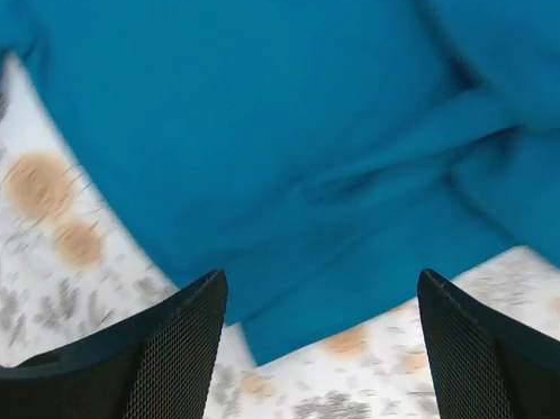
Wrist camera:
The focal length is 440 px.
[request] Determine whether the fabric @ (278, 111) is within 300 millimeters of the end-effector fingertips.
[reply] Yes
